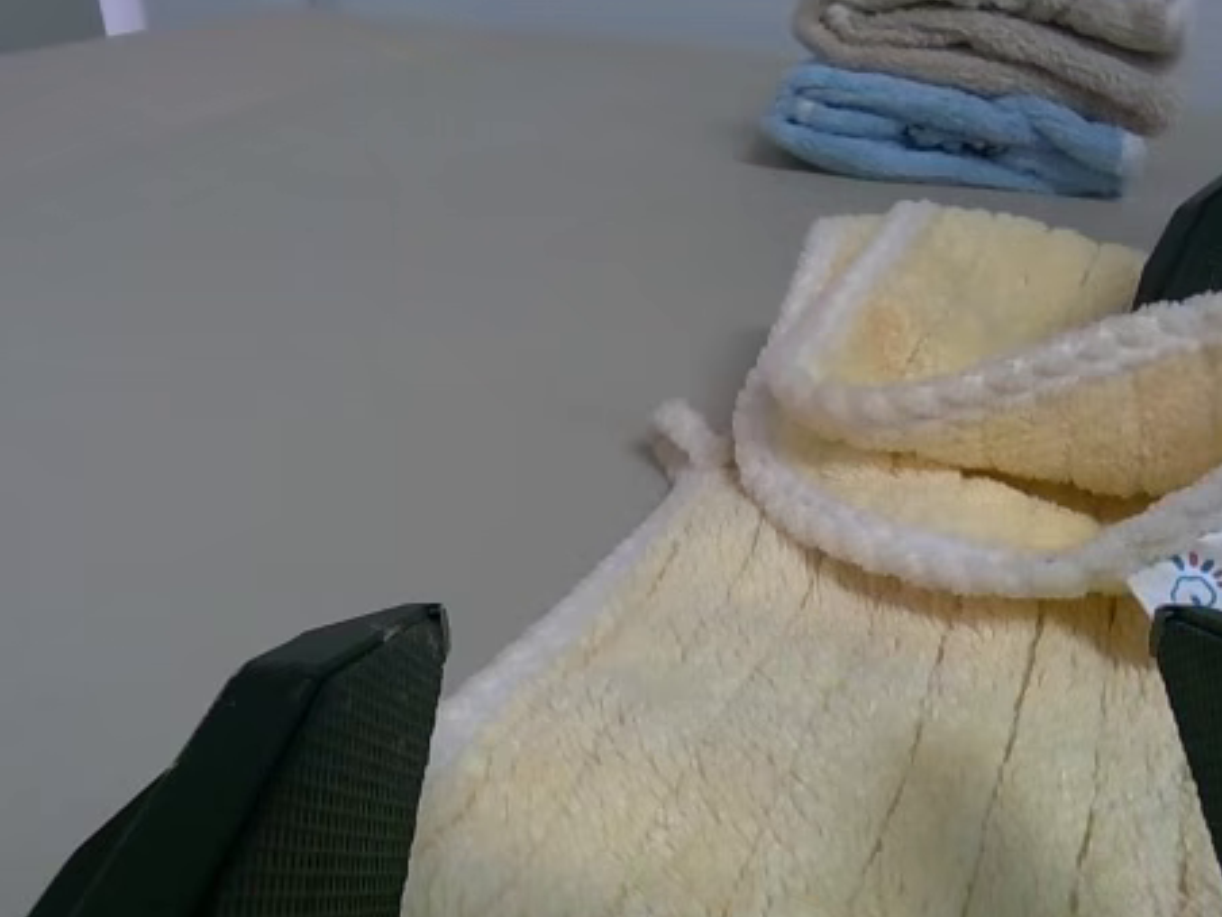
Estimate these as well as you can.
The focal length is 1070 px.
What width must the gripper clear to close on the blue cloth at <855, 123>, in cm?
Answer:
About 3 cm.
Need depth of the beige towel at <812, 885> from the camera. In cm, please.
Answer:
About 13 cm.
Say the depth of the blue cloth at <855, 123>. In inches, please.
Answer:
About 17 in.
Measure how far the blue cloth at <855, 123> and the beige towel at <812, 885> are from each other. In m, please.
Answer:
About 0.36 m.
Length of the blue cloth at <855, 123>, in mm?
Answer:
About 143 mm.
